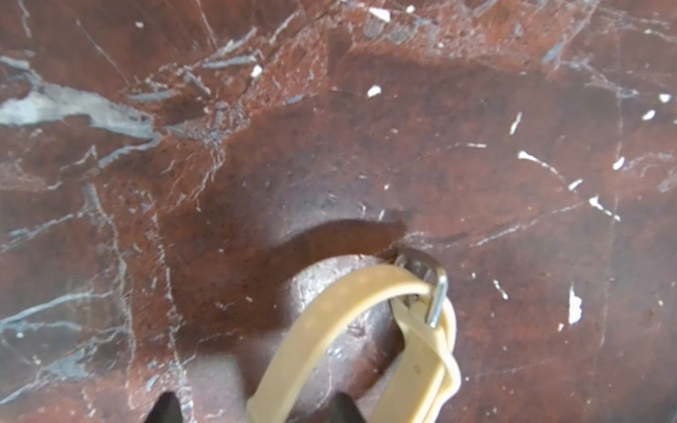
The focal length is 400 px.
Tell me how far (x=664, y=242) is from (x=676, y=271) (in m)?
0.012

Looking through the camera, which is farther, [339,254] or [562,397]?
[562,397]

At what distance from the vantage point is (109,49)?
0.081 metres

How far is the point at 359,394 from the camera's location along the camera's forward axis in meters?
0.132

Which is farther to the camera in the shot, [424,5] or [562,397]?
[562,397]

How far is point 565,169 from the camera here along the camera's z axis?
0.131m

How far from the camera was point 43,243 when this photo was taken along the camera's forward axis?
0.088 metres

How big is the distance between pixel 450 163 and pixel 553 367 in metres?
0.081

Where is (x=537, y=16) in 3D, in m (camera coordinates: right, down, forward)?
(0.050, -0.048, 0.114)

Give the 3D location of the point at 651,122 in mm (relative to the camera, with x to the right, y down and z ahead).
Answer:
(89, -25, 136)

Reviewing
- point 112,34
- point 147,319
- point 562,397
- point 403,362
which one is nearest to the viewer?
point 112,34

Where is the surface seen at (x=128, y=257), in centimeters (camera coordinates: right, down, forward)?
(-5.5, 1.1, 9.6)

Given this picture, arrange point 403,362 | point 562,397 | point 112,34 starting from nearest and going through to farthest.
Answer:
1. point 112,34
2. point 403,362
3. point 562,397

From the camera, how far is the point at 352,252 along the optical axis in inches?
4.59

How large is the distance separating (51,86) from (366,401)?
12.3 cm

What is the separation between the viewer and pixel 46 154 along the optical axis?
0.082 metres

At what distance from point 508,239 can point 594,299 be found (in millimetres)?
41

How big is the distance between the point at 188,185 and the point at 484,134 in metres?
0.082

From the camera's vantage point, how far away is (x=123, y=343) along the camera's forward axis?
0.102 meters

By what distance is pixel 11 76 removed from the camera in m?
0.076

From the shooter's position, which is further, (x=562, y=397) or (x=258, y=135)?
(x=562, y=397)

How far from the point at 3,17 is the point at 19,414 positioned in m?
0.097

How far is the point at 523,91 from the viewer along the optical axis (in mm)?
119
